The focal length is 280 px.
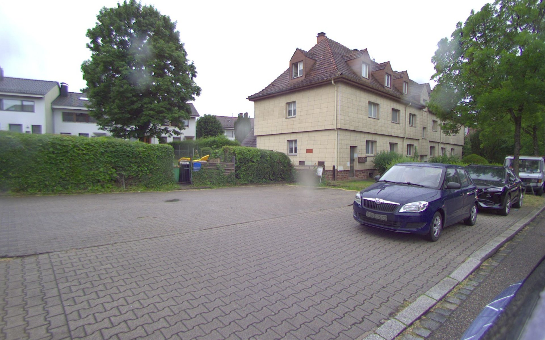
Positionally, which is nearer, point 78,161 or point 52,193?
point 52,193

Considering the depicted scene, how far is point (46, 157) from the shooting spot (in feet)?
32.6

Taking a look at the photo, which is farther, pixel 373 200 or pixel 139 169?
pixel 139 169

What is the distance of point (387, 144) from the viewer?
2183 centimetres

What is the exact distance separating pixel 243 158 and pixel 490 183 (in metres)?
11.0

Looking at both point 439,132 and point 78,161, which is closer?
point 78,161

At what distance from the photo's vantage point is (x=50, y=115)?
3542cm

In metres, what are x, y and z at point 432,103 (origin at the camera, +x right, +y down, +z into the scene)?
(9.18, -3.41, 15.78)

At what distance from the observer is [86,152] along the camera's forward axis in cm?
1075

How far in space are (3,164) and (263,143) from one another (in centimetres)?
1591

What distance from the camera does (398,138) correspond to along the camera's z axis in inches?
912

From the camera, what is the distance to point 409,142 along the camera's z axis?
24.7 meters

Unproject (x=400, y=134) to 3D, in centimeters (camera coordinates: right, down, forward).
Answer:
(1079, -259, 2311)

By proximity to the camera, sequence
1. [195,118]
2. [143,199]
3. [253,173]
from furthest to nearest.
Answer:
[195,118] > [253,173] > [143,199]

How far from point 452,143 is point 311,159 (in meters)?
23.8

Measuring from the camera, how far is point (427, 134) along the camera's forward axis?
2760 cm

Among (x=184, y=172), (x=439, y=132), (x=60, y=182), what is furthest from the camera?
(x=439, y=132)

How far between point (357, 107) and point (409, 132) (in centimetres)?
869

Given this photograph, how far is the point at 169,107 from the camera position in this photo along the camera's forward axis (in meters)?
31.4

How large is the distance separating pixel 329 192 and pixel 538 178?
1215cm

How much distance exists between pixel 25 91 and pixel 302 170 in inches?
1324

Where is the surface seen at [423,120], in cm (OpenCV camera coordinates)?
(1456, -420, 2644)

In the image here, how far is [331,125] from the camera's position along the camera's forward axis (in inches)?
695
